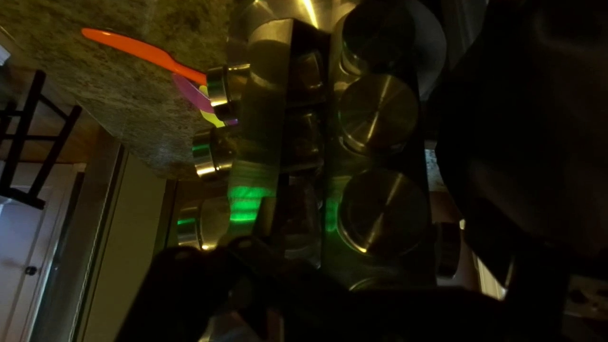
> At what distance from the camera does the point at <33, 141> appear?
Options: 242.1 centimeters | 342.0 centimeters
242.1 centimeters
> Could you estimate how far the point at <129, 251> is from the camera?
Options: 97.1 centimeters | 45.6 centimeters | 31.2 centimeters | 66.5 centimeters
66.5 centimeters
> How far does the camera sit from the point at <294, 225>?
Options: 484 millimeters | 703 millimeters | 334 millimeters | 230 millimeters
230 millimeters
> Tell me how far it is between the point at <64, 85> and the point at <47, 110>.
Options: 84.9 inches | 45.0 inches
84.9 inches
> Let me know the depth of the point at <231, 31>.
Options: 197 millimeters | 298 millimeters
298 millimeters
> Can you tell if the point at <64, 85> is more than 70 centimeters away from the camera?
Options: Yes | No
No
